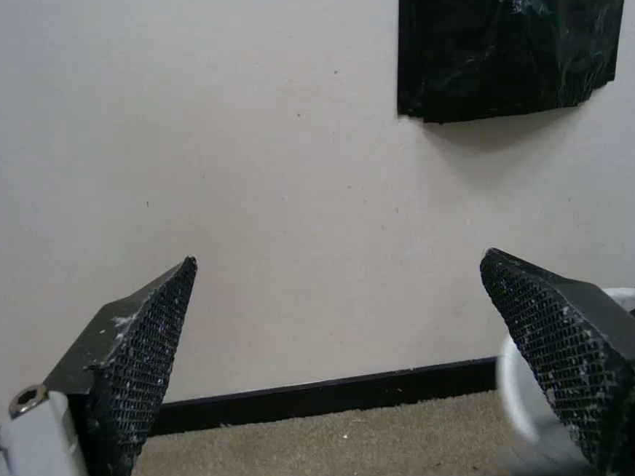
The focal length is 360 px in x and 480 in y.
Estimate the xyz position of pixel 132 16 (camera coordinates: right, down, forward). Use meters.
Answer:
(-0.270, -0.243, 0.508)

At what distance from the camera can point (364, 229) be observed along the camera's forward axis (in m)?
0.596

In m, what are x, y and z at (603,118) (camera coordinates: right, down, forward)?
(0.440, -0.139, 0.549)

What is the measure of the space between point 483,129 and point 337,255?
10.81 inches

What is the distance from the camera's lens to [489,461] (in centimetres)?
56.7

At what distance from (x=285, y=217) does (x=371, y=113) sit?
0.606ft

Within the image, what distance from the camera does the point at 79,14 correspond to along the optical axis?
0.505m

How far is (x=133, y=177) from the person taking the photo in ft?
1.861

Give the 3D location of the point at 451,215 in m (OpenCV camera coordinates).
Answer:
(0.222, -0.028, 0.591)

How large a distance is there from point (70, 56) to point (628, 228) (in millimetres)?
914

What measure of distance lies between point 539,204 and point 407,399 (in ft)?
1.131

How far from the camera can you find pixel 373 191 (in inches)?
22.83

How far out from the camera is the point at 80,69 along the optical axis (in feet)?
1.721

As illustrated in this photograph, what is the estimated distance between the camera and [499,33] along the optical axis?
1.563ft

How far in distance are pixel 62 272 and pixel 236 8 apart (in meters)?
0.452

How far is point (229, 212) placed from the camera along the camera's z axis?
1.919 ft

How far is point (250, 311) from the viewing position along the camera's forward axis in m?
0.633

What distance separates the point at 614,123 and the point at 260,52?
55.0cm
